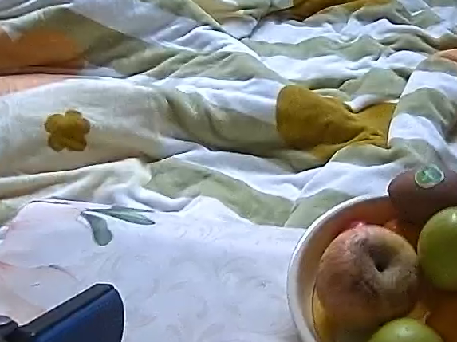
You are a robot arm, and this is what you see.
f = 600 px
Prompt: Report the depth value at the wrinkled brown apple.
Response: 35.9 cm

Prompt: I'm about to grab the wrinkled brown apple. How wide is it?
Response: 6.5 cm

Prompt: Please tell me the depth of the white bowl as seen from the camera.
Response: 45.4 cm

